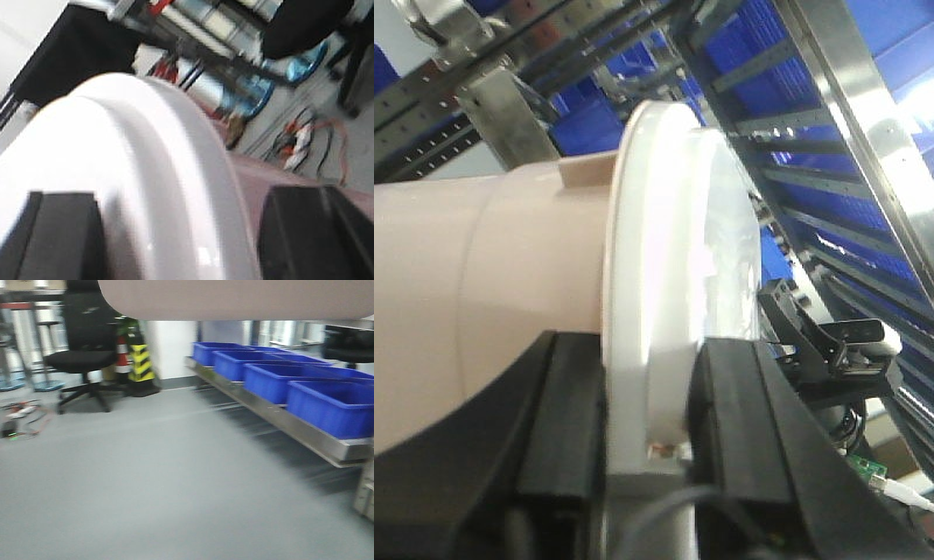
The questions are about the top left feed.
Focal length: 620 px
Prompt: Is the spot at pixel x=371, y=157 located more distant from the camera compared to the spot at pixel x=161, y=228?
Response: yep

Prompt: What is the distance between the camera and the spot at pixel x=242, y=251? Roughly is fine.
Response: around 0.13 m

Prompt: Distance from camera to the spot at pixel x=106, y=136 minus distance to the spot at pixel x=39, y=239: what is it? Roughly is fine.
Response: around 0.05 m

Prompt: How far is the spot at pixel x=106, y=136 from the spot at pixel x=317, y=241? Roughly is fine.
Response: around 0.07 m

